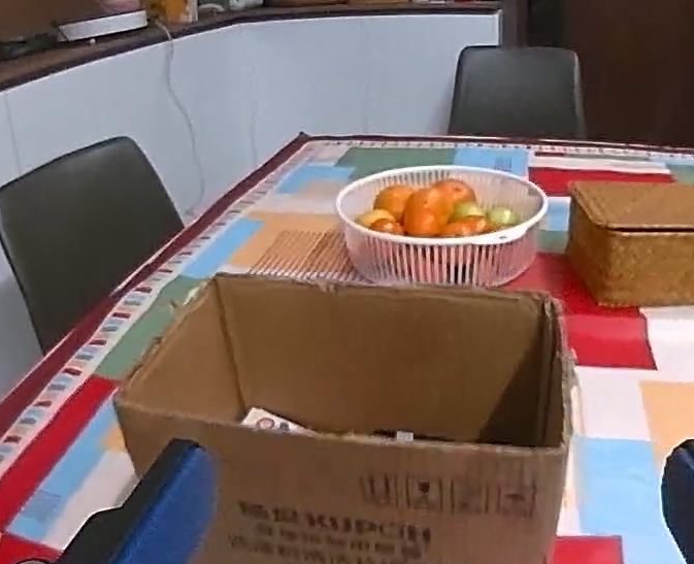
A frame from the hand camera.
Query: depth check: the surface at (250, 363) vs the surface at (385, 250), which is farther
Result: I'd go with the surface at (385, 250).
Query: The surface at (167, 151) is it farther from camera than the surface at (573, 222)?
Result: yes
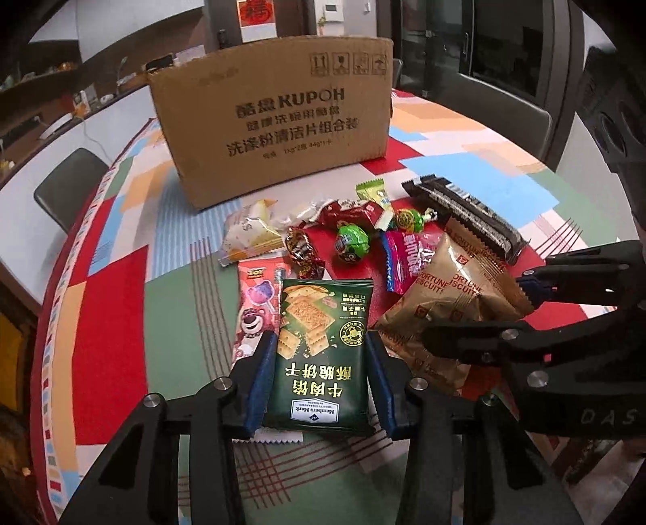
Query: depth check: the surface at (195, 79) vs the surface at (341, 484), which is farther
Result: I'd go with the surface at (195, 79).
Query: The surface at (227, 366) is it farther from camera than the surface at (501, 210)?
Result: no
